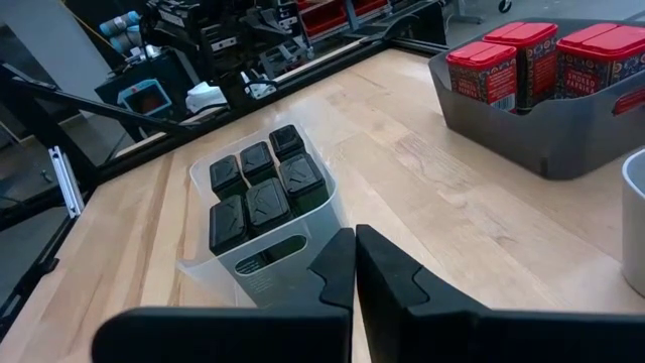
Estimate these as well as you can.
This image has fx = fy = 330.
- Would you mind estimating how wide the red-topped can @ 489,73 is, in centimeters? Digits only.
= 6.9
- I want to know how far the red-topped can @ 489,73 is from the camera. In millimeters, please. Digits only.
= 323
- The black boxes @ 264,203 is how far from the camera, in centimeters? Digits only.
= 25.7
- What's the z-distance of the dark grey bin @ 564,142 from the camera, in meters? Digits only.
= 0.255
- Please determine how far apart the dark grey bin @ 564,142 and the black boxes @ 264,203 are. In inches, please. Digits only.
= 9.5
